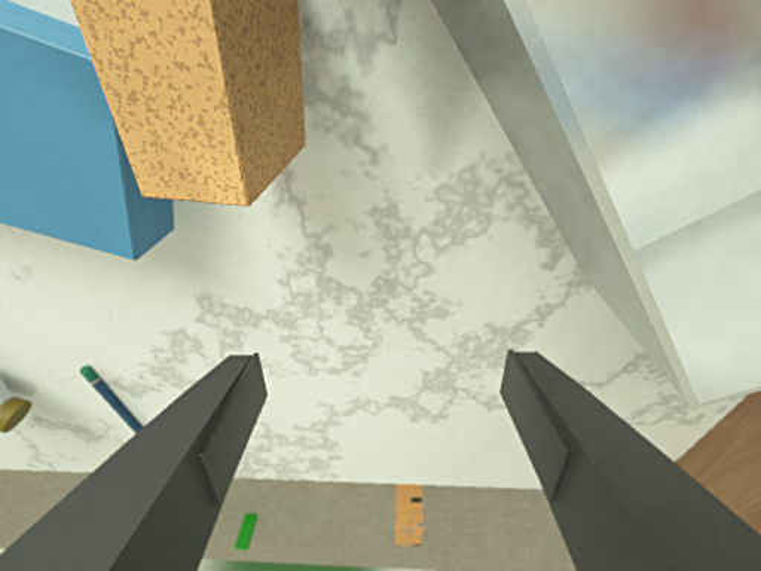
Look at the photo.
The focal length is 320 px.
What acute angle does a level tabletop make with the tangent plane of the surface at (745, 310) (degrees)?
90°

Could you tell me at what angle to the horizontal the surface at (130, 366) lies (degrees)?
0°

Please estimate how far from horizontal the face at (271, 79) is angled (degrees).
90°

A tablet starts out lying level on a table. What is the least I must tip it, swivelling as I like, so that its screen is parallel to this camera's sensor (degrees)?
37°

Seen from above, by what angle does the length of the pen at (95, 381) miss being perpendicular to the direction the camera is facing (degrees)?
88°

